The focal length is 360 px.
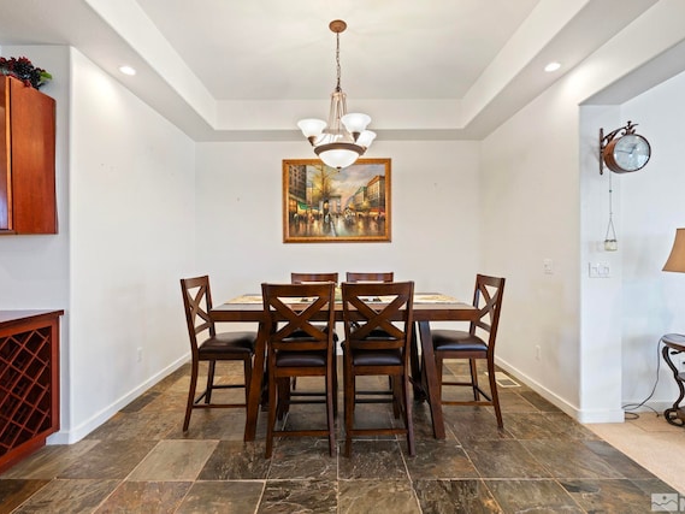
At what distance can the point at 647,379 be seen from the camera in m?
2.80

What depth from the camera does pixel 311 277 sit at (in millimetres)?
3443

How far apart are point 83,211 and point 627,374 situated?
420cm

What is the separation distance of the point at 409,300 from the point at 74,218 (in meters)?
2.25

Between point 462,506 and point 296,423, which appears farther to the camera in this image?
point 296,423

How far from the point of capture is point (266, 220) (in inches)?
172

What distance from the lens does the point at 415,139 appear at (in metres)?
4.30

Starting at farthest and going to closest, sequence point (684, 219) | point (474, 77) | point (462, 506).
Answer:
point (474, 77) → point (684, 219) → point (462, 506)

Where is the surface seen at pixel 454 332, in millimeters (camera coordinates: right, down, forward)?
(885, 601, 2842)

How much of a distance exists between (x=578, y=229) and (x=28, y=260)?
3.82m

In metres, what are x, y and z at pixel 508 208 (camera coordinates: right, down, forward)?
(1.71, -0.50, 3.71)

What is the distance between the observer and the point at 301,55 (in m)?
3.03

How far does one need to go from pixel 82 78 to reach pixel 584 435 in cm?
417

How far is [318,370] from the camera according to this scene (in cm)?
221

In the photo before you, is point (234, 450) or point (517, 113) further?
point (517, 113)

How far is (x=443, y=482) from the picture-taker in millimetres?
1922

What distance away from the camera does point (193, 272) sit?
4.29m

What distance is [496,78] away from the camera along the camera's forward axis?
3114mm

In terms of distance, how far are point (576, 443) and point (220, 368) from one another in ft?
10.5

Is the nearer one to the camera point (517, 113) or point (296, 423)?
point (296, 423)

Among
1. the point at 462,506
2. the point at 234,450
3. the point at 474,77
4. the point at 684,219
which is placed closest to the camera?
the point at 462,506

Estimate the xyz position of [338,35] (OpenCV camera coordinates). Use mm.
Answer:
(-29, -1702, 2752)

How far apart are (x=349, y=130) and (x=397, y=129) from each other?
1389 millimetres
